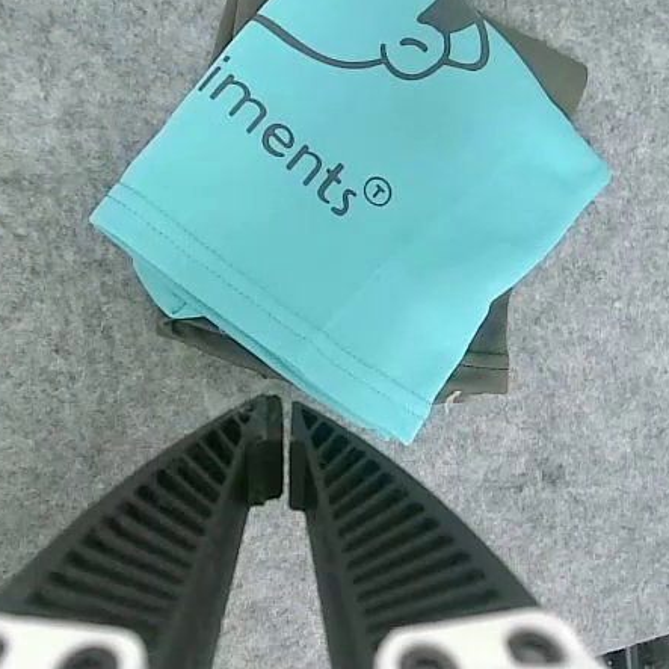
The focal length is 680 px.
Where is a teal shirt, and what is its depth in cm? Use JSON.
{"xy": [363, 201], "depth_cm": 26.6}
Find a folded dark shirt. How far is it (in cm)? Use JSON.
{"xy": [491, 354], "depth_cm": 30.0}
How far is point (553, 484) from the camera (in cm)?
34.1
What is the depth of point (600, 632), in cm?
35.1
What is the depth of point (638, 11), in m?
0.337
